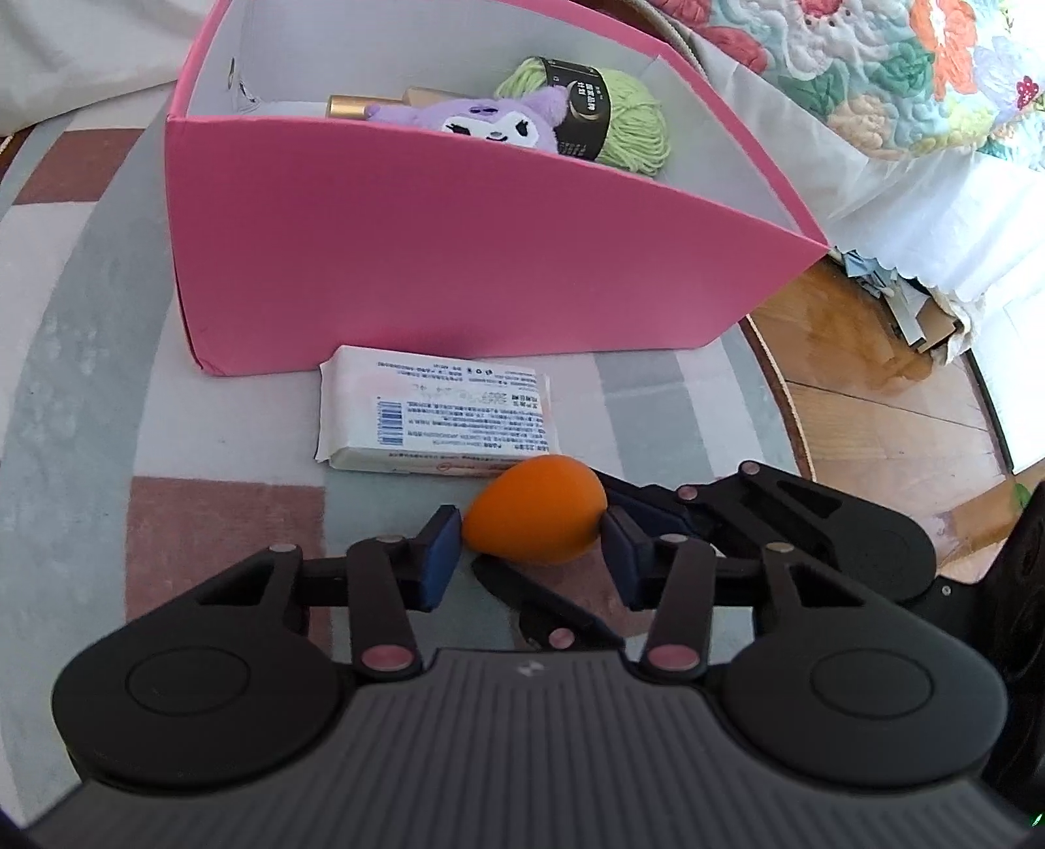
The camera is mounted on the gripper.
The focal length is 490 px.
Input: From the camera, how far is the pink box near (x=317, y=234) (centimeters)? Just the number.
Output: 11.7
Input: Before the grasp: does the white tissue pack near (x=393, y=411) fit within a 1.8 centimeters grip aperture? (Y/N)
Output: N
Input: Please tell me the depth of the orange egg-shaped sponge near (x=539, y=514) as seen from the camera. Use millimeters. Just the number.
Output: 141
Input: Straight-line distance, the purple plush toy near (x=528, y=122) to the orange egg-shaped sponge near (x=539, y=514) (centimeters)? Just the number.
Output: 19.4
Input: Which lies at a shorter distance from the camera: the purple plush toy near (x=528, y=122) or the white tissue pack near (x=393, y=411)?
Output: white tissue pack
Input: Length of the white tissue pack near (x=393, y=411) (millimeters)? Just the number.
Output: 88
